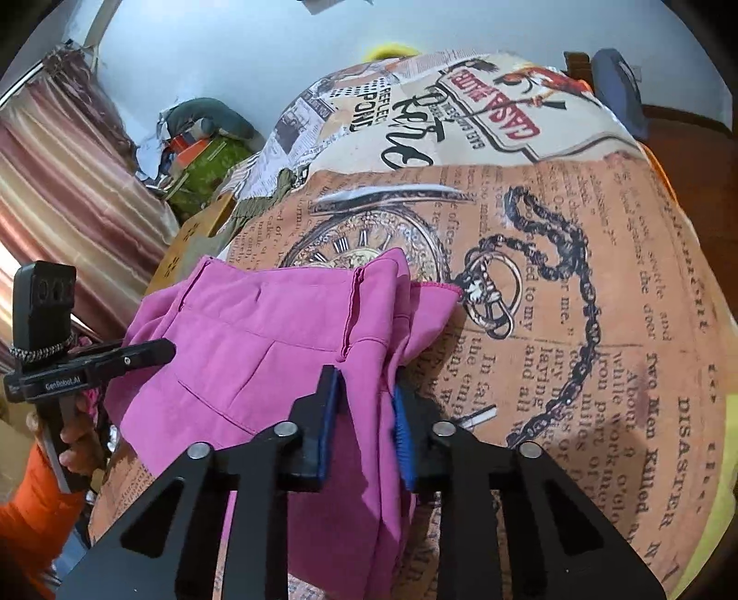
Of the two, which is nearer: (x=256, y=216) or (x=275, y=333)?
(x=275, y=333)

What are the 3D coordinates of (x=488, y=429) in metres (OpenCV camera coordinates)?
(0.060, 0.058, 0.115)

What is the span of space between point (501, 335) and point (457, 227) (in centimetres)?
8.2

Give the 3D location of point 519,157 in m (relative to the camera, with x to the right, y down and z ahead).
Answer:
(0.140, -0.131, 0.199)

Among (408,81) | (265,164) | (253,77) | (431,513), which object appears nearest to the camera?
(431,513)

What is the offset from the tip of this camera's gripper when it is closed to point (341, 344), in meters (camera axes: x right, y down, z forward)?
(-0.011, -0.018, 0.006)

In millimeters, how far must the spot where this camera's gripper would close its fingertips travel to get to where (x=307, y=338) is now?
39

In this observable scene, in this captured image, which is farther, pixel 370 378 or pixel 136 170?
pixel 136 170

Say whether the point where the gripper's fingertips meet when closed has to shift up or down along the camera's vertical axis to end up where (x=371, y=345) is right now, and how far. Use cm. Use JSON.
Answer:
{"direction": "up", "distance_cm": 1.9}

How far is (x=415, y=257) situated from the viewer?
188 millimetres

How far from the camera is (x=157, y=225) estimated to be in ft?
4.676

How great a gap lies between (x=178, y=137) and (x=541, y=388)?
6.287 feet

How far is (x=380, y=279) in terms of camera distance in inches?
5.71

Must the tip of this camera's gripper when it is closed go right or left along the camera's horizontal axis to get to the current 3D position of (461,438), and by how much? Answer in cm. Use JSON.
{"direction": "right", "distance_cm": 2.8}

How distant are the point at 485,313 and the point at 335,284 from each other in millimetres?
87

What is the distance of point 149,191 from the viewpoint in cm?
136.7

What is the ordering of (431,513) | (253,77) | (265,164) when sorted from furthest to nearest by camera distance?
(253,77) → (265,164) → (431,513)

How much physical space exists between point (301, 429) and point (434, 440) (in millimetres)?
39

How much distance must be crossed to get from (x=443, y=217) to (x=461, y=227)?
0.015m

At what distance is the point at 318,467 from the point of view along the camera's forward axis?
0.066 meters

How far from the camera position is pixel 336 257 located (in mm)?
210

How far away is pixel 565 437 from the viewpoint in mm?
95

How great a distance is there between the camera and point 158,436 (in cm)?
13.1

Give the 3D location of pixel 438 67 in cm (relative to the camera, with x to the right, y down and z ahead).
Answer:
(14.2, -43.6, 36.9)

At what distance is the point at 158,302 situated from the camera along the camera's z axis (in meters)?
0.194

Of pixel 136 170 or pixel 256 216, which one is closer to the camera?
pixel 256 216

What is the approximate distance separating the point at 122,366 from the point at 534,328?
267 mm
